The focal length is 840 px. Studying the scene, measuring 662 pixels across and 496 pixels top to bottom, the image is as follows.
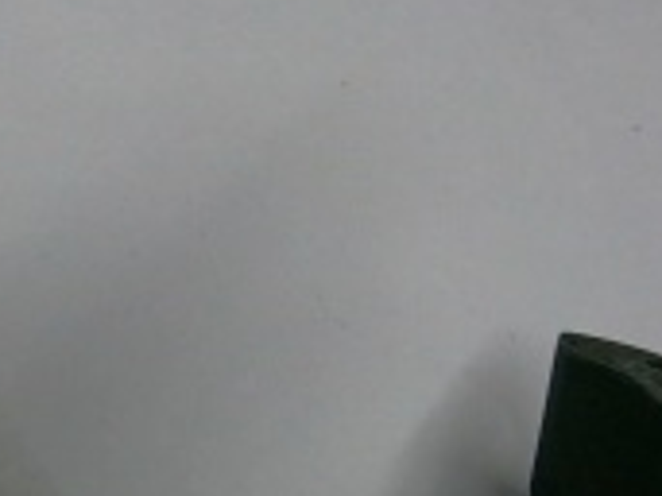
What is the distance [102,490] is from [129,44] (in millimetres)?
77

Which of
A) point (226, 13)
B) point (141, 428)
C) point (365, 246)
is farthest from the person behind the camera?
point (226, 13)

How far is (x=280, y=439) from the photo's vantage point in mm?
111

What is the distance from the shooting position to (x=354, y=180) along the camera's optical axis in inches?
5.36

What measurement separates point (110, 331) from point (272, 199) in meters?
0.033

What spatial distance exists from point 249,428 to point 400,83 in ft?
0.218

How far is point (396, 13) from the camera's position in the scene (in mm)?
157

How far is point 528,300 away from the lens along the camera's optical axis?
13.0cm

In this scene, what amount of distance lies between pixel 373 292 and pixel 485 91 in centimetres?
4.5

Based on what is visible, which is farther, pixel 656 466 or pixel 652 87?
pixel 652 87

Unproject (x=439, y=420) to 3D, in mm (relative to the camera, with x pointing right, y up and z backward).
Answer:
(14, -23, -118)

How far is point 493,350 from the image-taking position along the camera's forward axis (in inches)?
4.92

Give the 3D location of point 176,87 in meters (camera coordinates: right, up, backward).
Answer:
(-0.026, 0.027, -0.140)

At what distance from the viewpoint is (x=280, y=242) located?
0.419ft

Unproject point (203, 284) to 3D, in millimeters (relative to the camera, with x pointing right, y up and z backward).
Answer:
(-19, -5, -121)

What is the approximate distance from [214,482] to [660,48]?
109mm

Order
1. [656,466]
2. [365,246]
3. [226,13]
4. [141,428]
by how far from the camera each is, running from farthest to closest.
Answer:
[226,13] > [365,246] > [141,428] > [656,466]

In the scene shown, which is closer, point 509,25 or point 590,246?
point 590,246

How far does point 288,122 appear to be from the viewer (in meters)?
0.140

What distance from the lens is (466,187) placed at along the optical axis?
139 mm

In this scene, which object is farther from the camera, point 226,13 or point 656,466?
point 226,13

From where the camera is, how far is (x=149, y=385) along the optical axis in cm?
11.1

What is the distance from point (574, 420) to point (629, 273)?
0.053 meters
